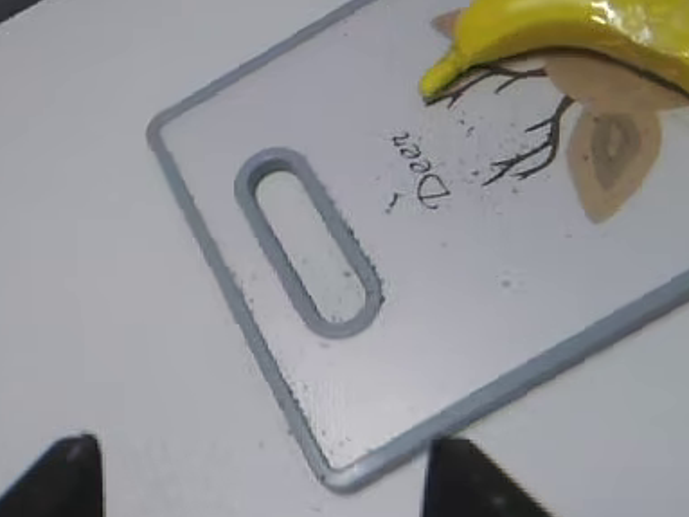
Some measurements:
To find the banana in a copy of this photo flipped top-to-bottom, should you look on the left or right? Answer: Right
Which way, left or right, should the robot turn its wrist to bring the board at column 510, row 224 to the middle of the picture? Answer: Right
